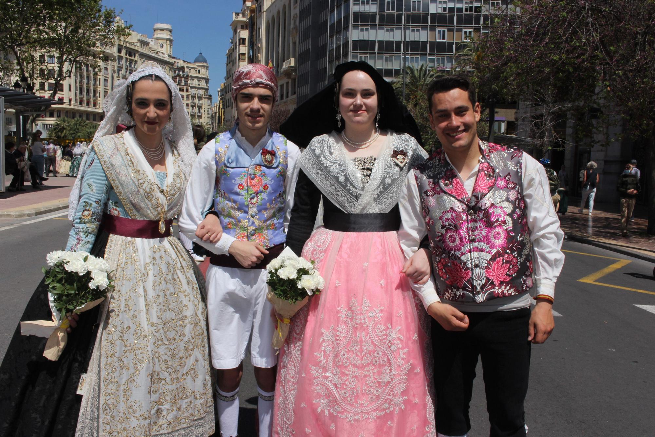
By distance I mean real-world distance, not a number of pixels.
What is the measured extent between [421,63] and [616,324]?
5231 centimetres

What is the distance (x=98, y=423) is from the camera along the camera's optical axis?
2.61 meters

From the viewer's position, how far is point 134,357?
266cm

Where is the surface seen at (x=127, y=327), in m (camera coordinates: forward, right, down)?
(2.67, -1.00, 0.54)

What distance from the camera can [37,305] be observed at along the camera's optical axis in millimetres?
2666

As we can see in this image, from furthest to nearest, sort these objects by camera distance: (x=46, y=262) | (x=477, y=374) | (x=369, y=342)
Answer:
(x=46, y=262), (x=477, y=374), (x=369, y=342)

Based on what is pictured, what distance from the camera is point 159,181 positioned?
2934mm

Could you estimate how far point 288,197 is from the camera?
3.06m

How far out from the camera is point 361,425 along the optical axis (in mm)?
2434

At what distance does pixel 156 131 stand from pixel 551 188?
41.6ft

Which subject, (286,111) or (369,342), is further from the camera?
(286,111)

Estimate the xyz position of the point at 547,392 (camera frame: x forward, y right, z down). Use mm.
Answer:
(4062, 1678, 1326)

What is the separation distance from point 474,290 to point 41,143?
75.6ft

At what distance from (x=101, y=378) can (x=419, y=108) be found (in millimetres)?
37102

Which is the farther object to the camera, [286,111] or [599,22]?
[286,111]

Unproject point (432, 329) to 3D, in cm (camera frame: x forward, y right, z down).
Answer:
(256, 50, 54)

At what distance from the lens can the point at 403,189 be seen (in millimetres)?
2623

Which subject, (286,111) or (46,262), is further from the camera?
(286,111)

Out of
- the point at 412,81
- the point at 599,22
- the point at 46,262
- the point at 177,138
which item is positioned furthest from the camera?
the point at 412,81

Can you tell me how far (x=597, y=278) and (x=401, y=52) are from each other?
5095cm

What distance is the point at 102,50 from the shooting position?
1051 inches

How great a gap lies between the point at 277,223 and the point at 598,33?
40.3 feet

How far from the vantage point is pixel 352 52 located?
5678 cm
